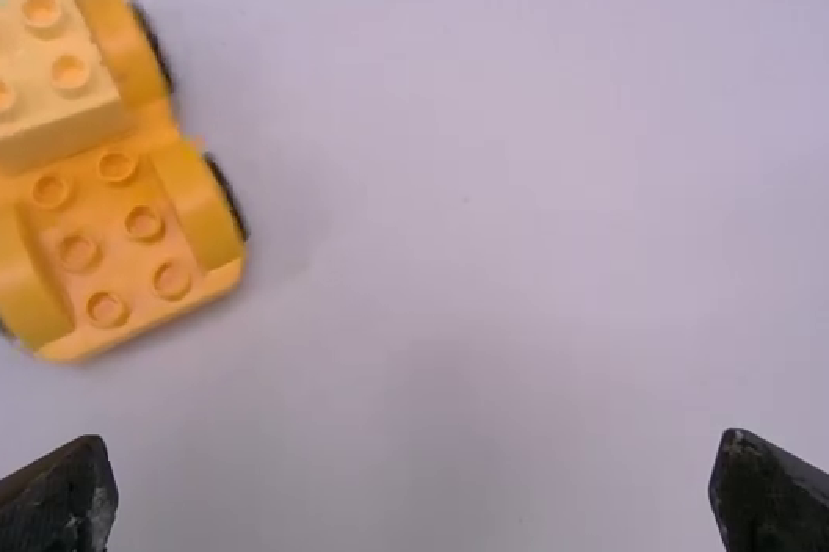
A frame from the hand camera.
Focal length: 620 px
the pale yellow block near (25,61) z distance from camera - 13.7cm
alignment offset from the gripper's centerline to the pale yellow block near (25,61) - Left by 8.8cm, up by 4.9cm
